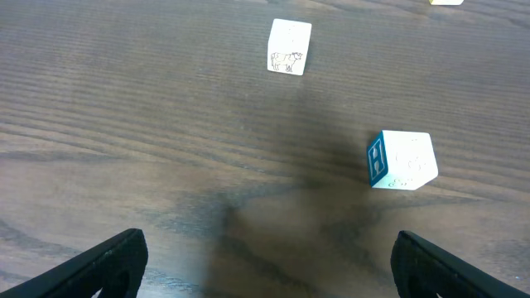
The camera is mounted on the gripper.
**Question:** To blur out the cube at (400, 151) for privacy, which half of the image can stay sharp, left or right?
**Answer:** Left

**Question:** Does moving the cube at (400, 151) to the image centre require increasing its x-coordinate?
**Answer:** No

